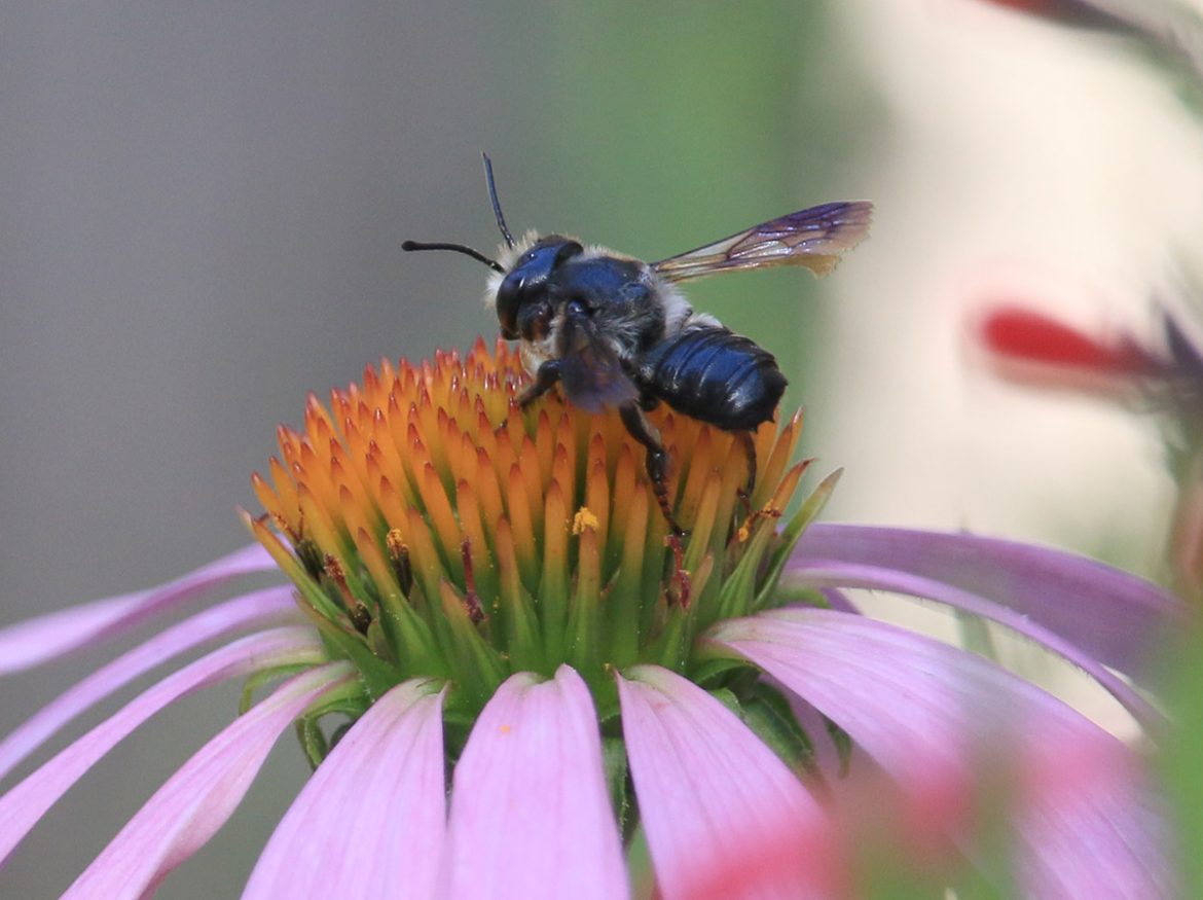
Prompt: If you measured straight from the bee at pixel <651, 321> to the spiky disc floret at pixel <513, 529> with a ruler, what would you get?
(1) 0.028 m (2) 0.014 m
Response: 2

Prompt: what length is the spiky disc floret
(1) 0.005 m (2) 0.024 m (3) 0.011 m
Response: 2

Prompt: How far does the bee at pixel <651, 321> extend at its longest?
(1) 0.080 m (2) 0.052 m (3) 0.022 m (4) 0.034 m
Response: 3

